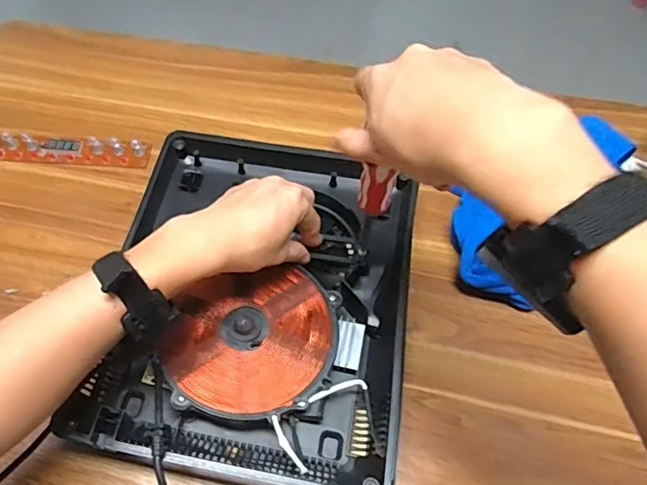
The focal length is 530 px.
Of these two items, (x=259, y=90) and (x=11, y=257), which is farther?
(x=259, y=90)

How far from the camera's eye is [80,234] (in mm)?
573

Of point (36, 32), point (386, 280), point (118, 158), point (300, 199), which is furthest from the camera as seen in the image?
point (36, 32)

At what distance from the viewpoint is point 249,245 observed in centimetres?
40.3

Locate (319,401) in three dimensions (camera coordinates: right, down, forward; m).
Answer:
(-0.005, 0.135, 0.436)

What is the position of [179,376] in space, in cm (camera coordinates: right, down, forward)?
(-12.3, 11.3, 42.7)

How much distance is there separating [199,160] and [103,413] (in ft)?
0.959

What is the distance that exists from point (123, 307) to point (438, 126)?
226 millimetres

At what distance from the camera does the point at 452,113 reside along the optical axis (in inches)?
11.15

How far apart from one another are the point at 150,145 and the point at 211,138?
10.3 cm

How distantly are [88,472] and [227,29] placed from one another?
7.263 feet

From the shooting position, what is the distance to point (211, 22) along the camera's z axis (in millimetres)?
2334

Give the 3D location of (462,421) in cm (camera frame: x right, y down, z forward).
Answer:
(12.1, 15.9, 47.1)

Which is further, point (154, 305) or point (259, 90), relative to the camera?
point (259, 90)

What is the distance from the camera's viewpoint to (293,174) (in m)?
0.578

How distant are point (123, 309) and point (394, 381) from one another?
225 mm

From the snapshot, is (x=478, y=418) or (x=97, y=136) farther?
(x=97, y=136)

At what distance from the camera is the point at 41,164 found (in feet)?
1.997

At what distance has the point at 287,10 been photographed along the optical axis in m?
2.234

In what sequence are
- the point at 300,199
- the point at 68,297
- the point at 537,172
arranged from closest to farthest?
the point at 537,172
the point at 68,297
the point at 300,199

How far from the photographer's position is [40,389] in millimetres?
310

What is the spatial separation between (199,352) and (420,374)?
20.8 cm

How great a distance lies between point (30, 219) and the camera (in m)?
0.570
